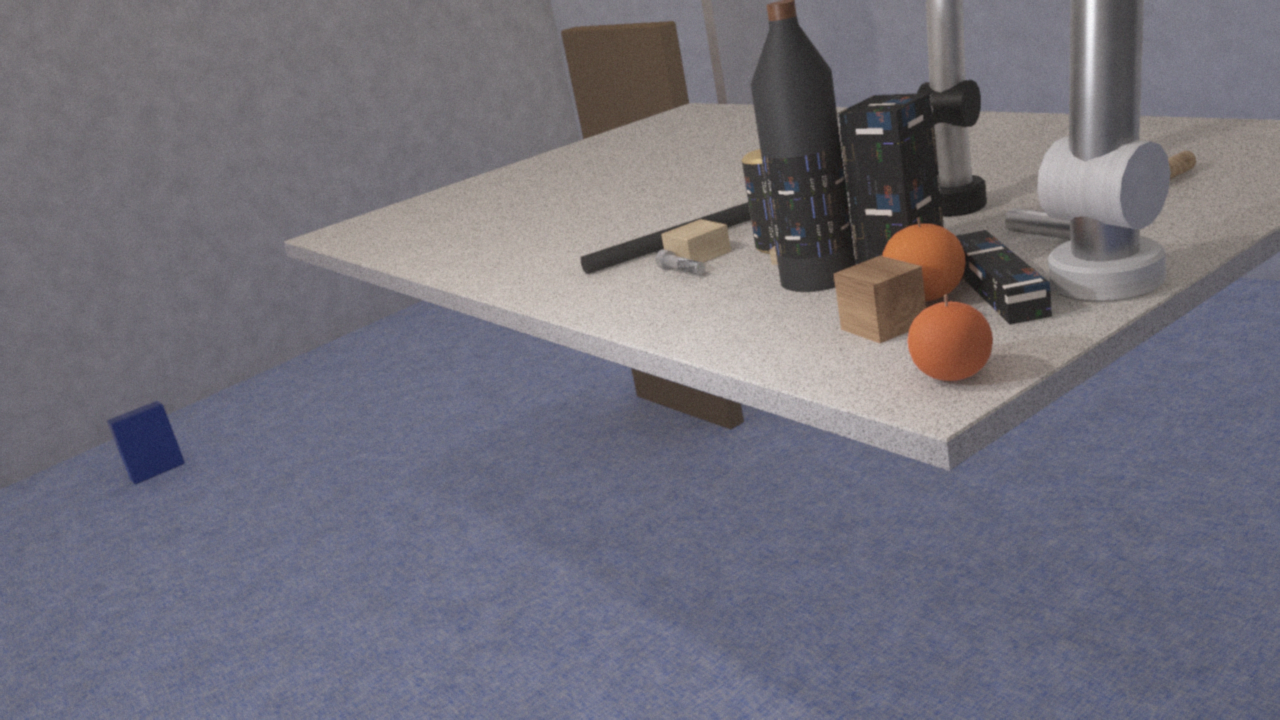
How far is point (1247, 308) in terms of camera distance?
3168mm

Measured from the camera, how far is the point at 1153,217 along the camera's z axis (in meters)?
1.101

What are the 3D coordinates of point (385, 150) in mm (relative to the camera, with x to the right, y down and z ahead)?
(-989, -814, 4478)

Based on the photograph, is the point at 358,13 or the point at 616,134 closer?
the point at 616,134

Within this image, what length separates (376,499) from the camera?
3.098 meters

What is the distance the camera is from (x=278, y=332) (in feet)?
14.008

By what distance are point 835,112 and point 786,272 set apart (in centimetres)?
18.4

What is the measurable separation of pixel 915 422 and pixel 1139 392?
7.003 feet

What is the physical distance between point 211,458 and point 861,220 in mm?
2836

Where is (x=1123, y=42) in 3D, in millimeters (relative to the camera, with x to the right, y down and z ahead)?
(439, -288, 1046)

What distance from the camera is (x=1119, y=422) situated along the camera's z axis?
2.729 m

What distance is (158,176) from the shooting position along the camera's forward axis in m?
3.881

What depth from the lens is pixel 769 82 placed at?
1.215m

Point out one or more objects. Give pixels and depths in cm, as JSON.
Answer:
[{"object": "block", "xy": [698, 240], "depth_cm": 145.2}, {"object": "bottle", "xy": [801, 156], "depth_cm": 123.3}]

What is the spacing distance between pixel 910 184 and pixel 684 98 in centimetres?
161.7

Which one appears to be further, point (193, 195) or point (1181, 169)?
point (193, 195)

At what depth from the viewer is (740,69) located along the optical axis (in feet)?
9.517

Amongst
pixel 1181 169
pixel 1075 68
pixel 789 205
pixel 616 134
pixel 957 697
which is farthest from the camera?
pixel 616 134
